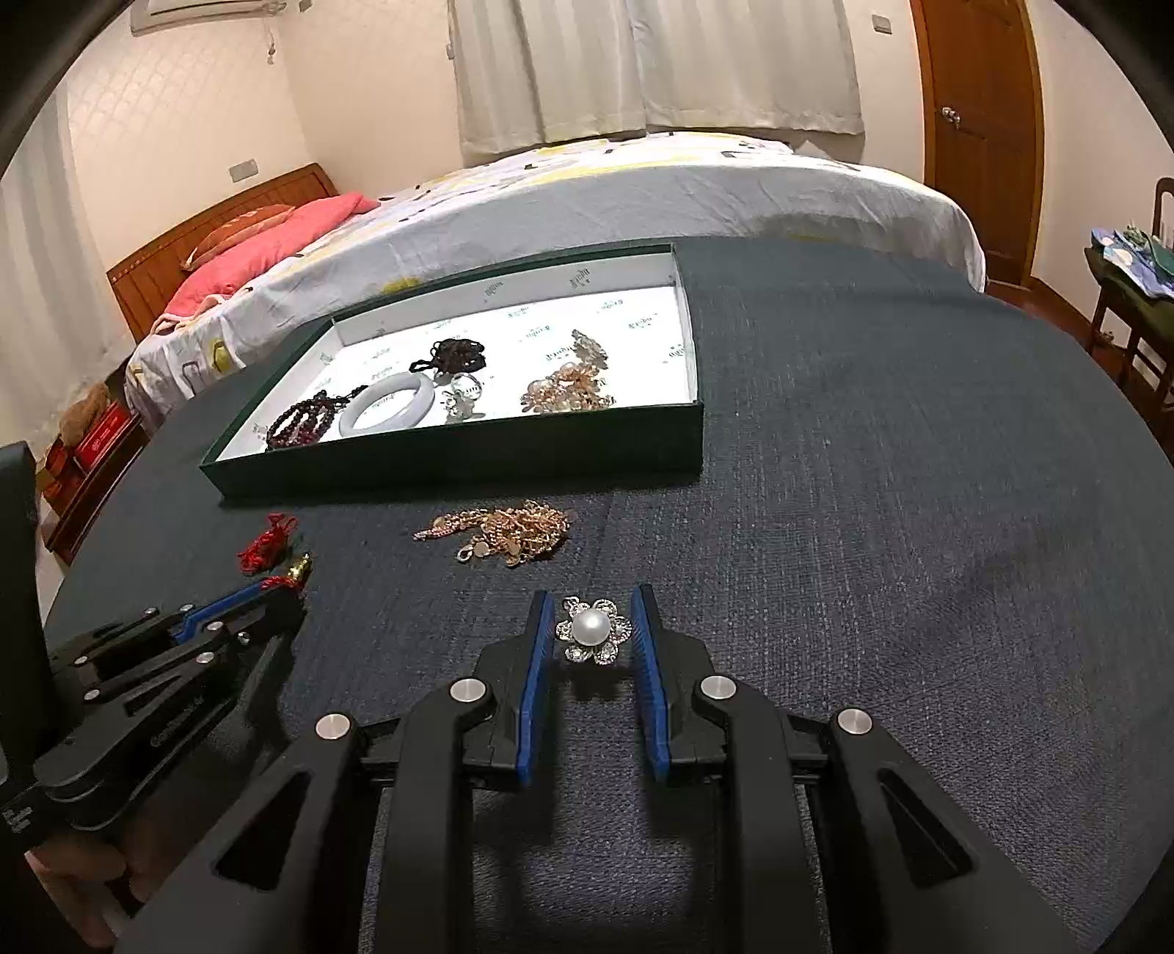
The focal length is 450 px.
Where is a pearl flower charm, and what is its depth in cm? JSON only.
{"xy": [596, 627], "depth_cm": 11.1}
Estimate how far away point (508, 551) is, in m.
0.173
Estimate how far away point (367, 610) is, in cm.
16.5
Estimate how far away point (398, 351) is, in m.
0.332
